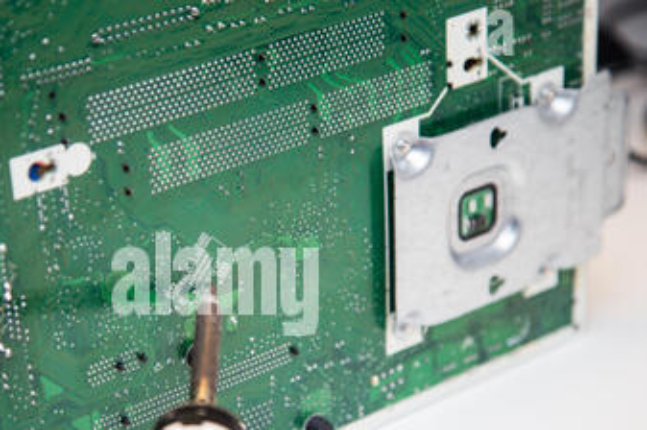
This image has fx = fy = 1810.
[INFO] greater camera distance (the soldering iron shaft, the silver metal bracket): The silver metal bracket.
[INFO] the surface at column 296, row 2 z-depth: 59.4 centimetres.
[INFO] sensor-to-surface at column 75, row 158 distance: 55.8 centimetres.
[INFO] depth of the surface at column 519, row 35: 65.8 centimetres.
